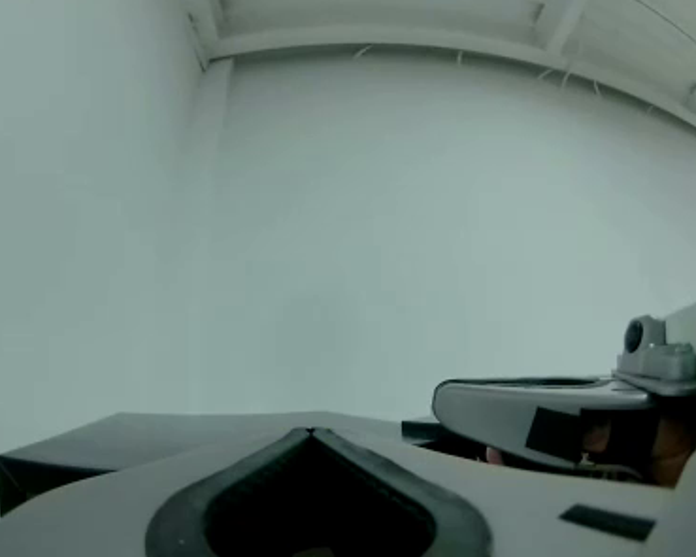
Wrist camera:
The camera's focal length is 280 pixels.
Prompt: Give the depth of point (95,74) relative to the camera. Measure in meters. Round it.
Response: The camera is 0.50 meters from point (95,74).

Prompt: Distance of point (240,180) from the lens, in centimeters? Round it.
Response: 106 centimeters, roughly.

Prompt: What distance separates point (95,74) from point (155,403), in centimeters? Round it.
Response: That's roughly 99 centimeters.

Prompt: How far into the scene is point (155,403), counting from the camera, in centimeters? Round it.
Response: I'd estimate 72 centimeters.

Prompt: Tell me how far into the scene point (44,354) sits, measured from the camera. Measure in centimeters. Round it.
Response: Estimated at 37 centimeters.

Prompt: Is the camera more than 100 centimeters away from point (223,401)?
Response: no

